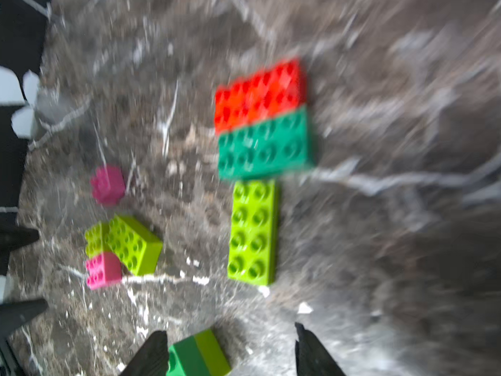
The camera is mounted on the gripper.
width of the small pink cube at pixel <108, 181> = 0.036 m
the long lime green brick at pixel <254, 206> span across = 0.032 m
